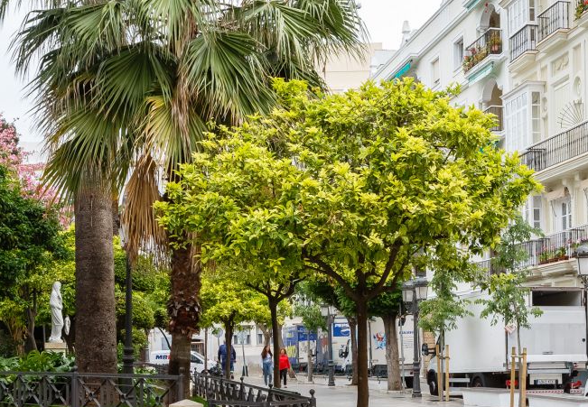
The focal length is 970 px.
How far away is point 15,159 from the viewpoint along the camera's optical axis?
108 feet

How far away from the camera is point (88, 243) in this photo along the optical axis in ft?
54.8

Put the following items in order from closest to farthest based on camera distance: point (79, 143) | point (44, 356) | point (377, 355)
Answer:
point (79, 143) < point (44, 356) < point (377, 355)

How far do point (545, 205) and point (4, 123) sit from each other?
69.2ft

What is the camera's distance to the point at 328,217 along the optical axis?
1159 centimetres

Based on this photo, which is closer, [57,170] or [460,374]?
[57,170]

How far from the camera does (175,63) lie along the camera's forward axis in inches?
556

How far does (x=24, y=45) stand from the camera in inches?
570

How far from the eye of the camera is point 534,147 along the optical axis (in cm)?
3238

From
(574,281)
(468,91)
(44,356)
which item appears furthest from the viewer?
(468,91)

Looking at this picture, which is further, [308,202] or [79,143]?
[79,143]

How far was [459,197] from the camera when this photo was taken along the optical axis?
1151 centimetres

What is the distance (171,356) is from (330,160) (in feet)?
15.8

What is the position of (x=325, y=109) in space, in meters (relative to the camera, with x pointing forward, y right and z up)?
(12.34, 0.40, 1.18)

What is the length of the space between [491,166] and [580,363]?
17257 millimetres

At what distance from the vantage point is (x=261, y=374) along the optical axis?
55.0 metres

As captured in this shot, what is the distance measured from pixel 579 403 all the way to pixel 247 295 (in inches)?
686

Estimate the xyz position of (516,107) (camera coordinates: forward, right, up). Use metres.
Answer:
(34.31, 7.90, 3.41)

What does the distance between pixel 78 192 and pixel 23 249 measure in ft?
25.2

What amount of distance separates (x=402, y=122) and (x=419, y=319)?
743 inches

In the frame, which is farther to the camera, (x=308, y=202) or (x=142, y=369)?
(x=142, y=369)

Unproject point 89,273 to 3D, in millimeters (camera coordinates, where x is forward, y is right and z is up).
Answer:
(16650, -3423, -1197)

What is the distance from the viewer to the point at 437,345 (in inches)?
1193
